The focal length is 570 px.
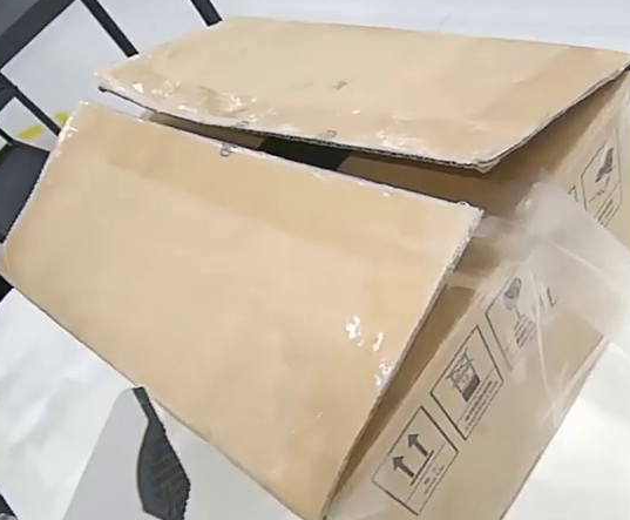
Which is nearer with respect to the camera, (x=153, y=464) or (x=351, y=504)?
(x=153, y=464)

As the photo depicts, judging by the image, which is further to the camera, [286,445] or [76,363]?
[76,363]

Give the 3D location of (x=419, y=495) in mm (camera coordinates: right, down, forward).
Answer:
(40, 100, 228)

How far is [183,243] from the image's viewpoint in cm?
28.5

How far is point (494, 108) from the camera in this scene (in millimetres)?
233

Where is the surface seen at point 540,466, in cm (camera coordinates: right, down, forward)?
(12.6, 12.3, 30.5)

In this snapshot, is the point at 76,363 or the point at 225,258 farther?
the point at 76,363

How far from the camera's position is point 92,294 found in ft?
1.029

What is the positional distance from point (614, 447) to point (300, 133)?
0.779ft

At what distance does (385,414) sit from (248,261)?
0.092 metres

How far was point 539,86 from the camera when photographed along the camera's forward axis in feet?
0.777

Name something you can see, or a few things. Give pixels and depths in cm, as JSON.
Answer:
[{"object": "brown cardboard box", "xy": [307, 241], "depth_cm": 23.6}]

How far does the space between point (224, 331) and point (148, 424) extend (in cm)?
13.4

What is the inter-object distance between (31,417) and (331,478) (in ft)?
1.500

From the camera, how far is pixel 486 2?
69.21 inches

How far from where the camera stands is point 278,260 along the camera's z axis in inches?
9.56

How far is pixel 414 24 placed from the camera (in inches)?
73.03

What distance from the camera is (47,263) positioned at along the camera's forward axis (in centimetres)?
35.4
